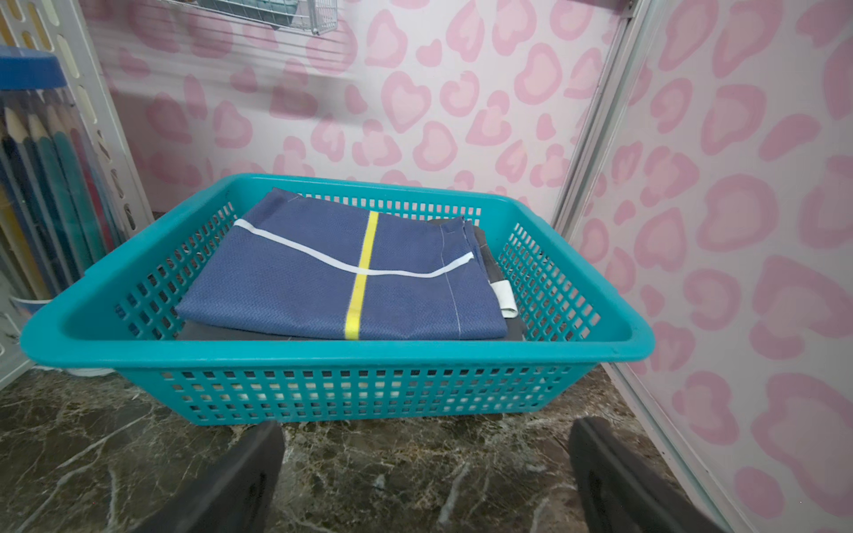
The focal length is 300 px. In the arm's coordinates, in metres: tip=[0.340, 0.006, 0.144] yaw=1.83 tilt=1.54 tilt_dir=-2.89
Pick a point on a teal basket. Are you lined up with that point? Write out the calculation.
Teal basket: pixel (111, 324)
Where the gripper would land if lowered straight down: below the image
Gap right in the image: about -0.177 m
Gap up in the image: about 0.076 m
Image right, in the arm's axes = (cos(yaw), sin(yaw)) = (cos(1.83), sin(1.83)) = (-0.256, 0.967)
Image up, in the arm's axes = (-sin(yaw), cos(yaw)) = (-0.967, -0.256)
Move = gap right * image right + gap up * image up = -0.177 * (-0.256, 0.967) + 0.076 * (-0.967, -0.256) = (-0.028, -0.191) m
Target = tip + move = (0.340, 0.006) + (-0.028, -0.191) = (0.312, -0.185) m
Length of the move = sqrt((-0.028)^2 + (-0.191)^2) = 0.193 m
Lined up (within 0.02 m)? 0.193 >= 0.02, so no
